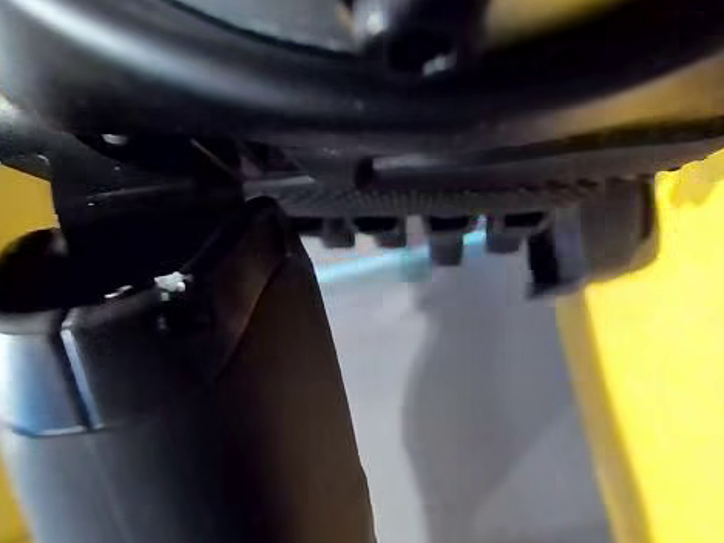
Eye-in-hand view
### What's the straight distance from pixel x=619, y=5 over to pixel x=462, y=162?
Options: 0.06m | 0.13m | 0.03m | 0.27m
0.03m

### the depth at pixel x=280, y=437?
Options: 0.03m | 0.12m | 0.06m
0.06m

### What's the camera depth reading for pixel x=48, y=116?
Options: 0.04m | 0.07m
0.07m

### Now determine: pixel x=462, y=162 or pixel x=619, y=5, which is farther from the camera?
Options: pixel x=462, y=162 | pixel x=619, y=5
pixel x=462, y=162

